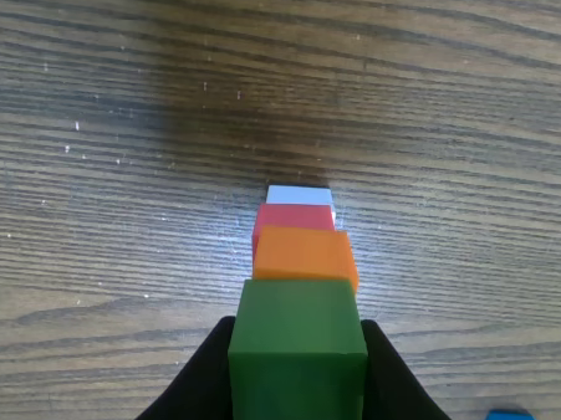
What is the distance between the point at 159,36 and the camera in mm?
153

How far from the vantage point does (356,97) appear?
158 mm

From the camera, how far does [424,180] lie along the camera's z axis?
169 millimetres

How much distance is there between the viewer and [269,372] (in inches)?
2.95

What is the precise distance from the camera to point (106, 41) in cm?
15.4

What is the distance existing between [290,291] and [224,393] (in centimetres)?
2.8

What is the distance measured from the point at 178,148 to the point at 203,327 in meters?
0.089

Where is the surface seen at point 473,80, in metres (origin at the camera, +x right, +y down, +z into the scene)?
(0.074, -0.050, 0.153)

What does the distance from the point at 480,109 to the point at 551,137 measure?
3.3cm

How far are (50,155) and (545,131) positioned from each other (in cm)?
20.3

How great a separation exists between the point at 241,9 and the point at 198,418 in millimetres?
135

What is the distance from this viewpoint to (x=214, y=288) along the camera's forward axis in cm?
19.2

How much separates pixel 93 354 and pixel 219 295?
0.250 feet

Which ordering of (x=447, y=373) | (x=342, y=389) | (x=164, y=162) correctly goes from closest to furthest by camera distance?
(x=342, y=389) → (x=164, y=162) → (x=447, y=373)

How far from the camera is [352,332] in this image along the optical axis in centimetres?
7.9

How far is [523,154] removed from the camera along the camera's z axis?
16.3 centimetres

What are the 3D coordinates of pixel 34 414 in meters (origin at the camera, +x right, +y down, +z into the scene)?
(-0.136, 0.113, 0.227)

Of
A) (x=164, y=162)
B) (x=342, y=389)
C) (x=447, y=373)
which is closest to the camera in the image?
(x=342, y=389)

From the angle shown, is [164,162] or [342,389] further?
[164,162]

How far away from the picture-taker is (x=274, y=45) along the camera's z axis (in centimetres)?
15.2

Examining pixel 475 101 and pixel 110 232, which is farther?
pixel 110 232

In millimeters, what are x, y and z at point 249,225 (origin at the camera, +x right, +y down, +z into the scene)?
(-13, 7, 179)

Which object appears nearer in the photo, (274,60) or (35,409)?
(274,60)
